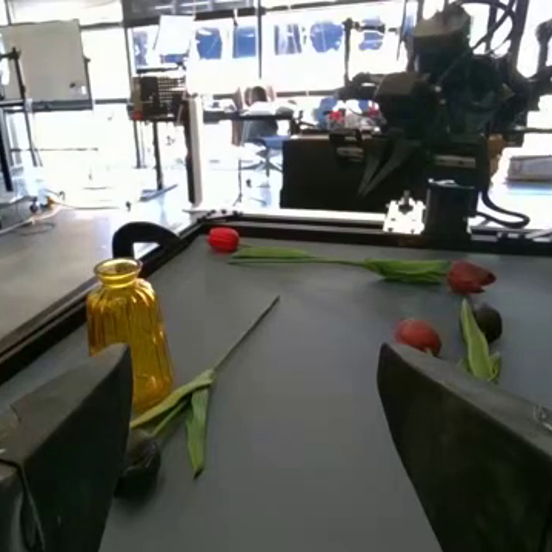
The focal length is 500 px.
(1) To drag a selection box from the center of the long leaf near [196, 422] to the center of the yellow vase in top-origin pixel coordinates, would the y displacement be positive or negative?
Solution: Negative.
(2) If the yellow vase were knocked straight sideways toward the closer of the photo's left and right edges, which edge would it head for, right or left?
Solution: Left.
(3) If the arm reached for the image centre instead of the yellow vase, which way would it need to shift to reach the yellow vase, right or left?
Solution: Left.
